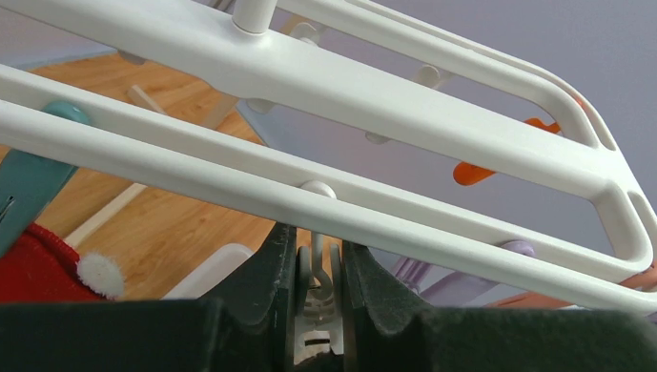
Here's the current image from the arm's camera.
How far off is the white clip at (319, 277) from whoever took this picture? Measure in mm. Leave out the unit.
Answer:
122
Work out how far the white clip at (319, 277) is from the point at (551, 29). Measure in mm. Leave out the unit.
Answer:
705
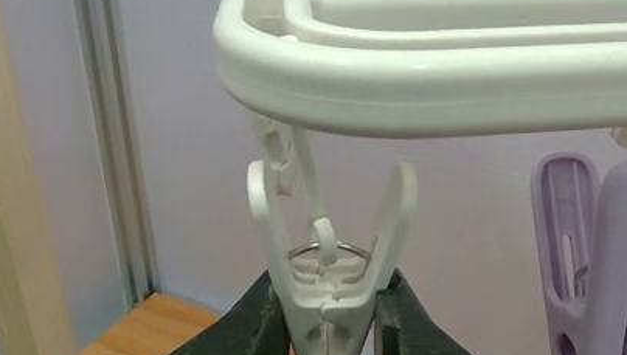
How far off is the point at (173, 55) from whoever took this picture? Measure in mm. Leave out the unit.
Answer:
682
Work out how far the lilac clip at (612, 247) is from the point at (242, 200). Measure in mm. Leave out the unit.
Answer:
600
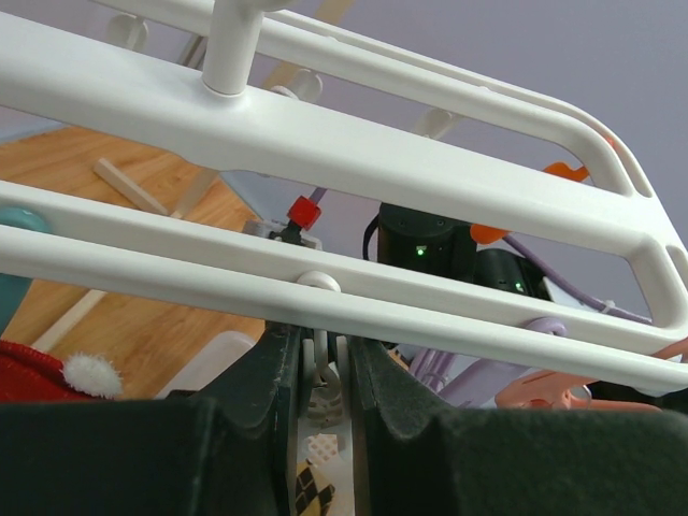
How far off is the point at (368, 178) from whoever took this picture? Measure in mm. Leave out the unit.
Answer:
138
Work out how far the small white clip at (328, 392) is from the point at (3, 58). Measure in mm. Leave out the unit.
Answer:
112
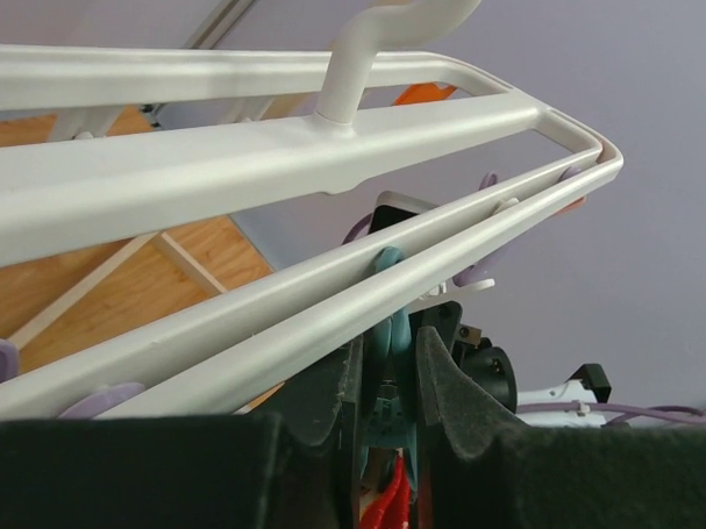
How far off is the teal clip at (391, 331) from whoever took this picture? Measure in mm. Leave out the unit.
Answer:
123
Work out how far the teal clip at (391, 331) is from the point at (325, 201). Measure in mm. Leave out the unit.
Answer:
799
